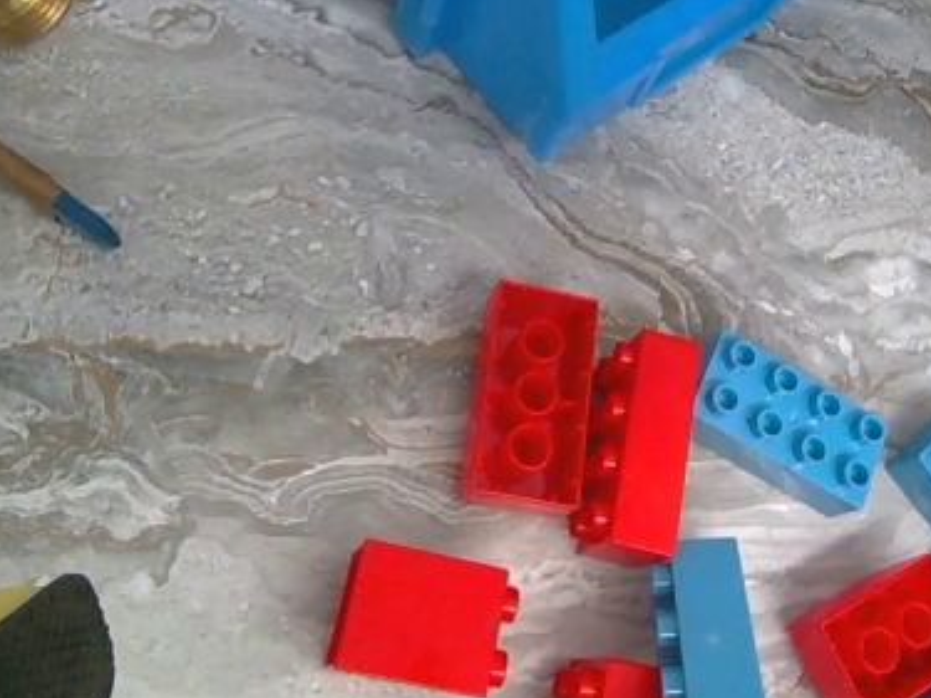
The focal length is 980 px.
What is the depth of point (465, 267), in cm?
31.4
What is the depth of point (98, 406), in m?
0.267
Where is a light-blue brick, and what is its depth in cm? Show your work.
Pixel: (763, 413)
Edges: (704, 379), (871, 477)
Size in pixels = sqrt((871 - 704)^2 + (477 - 379)^2) = 194 px
Real size: about 6.1 cm
Distance = focal length * real size / size in pixels = 980 * 6.1 / 194 = 30.8 cm
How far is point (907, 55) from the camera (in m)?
0.406
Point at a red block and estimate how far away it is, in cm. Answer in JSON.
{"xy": [880, 647], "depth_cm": 28.8}
